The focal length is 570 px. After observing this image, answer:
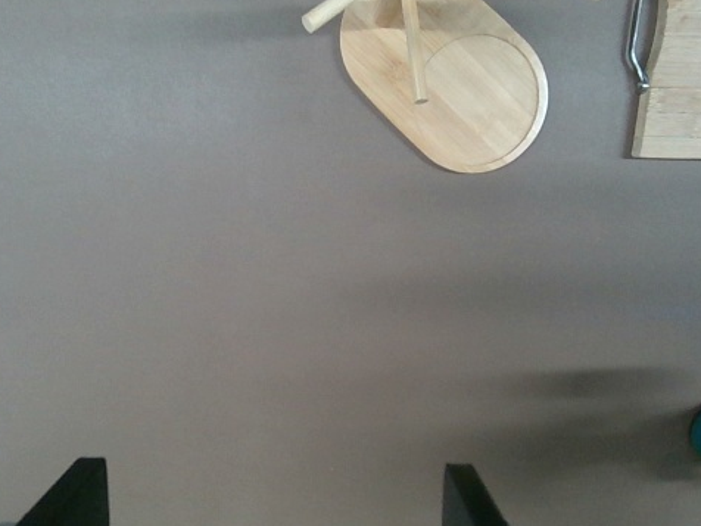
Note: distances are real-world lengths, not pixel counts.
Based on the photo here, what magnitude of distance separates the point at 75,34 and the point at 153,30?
0.244 ft

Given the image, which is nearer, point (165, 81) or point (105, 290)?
point (165, 81)

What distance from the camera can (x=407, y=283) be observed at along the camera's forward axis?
0.599m

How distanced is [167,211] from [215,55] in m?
0.158

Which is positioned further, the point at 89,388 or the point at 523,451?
the point at 523,451

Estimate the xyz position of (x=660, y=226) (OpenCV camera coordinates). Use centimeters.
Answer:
(31.5, -3.7, 60.2)

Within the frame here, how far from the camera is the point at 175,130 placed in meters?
0.550

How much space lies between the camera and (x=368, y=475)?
0.646 metres

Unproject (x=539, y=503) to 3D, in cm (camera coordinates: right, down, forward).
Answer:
(21.9, 27.8, 66.6)

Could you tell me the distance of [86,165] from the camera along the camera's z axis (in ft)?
1.809

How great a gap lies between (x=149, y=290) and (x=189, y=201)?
0.105m

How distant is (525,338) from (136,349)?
1.366 feet

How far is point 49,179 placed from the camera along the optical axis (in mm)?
552

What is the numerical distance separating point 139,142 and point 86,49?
0.319ft

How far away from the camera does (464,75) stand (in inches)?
21.57

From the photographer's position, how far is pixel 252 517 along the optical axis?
0.650 meters

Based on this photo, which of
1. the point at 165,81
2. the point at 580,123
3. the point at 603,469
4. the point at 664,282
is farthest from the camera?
the point at 603,469

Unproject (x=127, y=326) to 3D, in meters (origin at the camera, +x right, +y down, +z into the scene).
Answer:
(-0.237, 0.067, 0.590)

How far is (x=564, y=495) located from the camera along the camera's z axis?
0.666m

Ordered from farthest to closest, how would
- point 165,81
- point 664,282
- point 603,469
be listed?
point 603,469 > point 664,282 > point 165,81

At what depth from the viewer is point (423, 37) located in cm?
53.7

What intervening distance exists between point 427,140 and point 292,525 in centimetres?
45.8

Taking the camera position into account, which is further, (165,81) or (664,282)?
(664,282)
